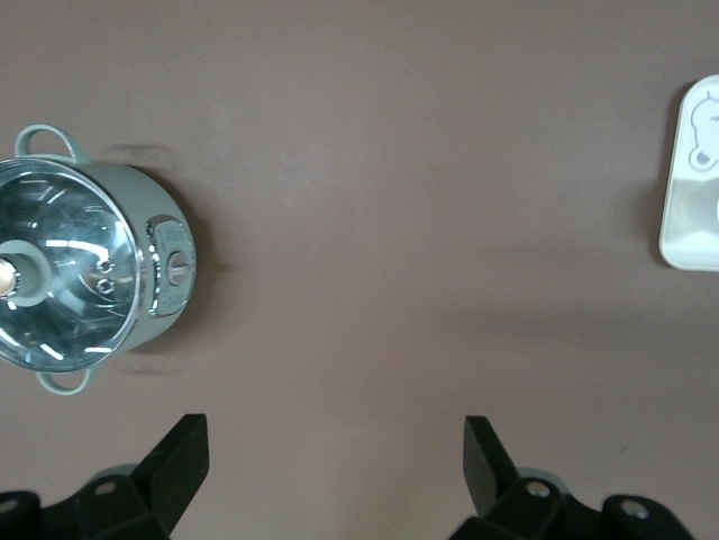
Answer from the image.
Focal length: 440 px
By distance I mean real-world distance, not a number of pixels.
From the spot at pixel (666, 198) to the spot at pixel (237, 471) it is 69 cm.
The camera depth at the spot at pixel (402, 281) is 57 cm.
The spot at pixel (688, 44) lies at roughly 50 cm from the camera.
